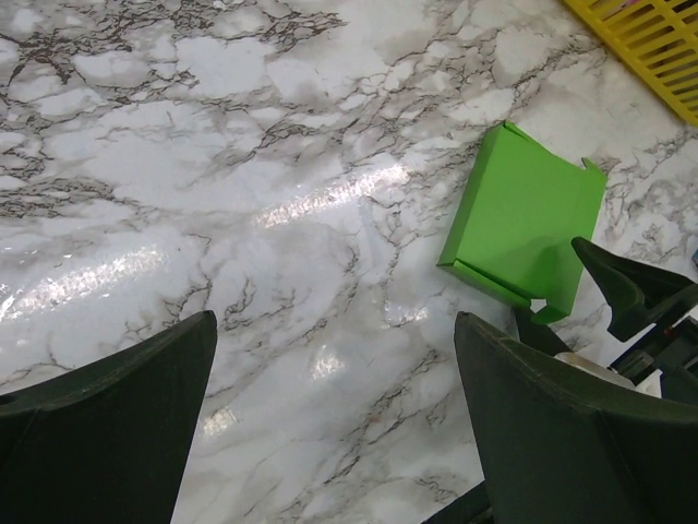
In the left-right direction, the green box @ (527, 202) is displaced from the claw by 14.5 centimeters to the right.
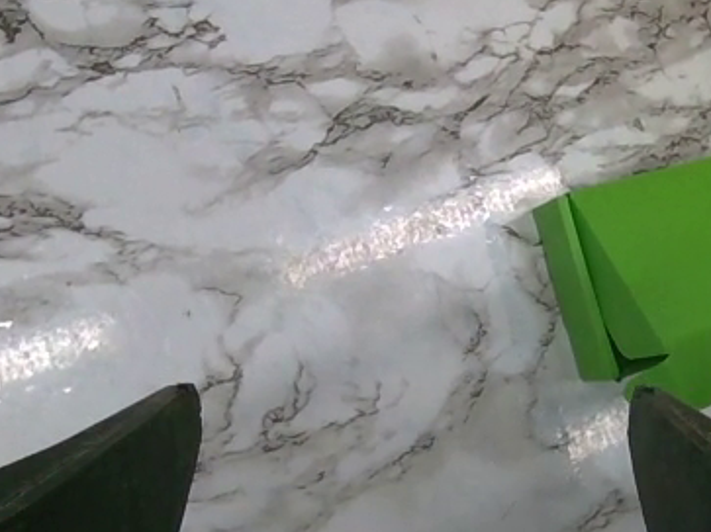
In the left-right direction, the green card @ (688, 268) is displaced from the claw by 10.7 centimeters to the right.
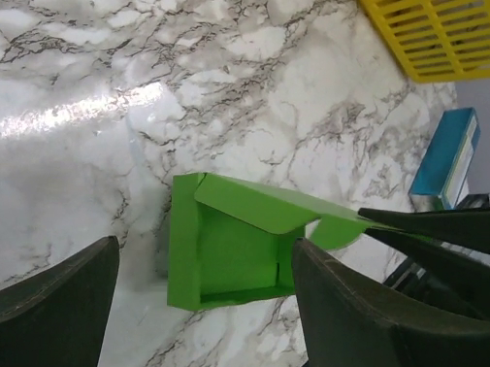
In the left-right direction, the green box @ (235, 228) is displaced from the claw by 1.8 centimeters to the right.
